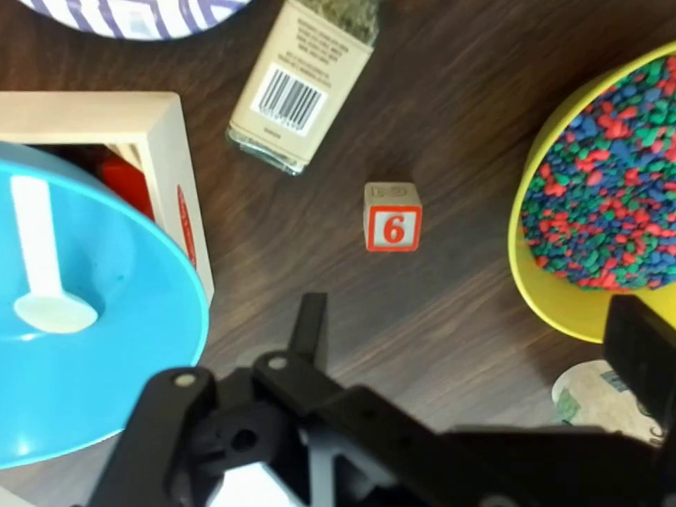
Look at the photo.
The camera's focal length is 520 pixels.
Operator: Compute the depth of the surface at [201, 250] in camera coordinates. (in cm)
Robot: 31.4
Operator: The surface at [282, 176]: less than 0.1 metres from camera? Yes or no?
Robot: No
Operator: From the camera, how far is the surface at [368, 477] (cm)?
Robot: 8.3
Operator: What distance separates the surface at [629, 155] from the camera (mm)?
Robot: 260
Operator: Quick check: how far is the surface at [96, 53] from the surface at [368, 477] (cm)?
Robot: 26.1
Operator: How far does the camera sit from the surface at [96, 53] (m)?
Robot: 0.267
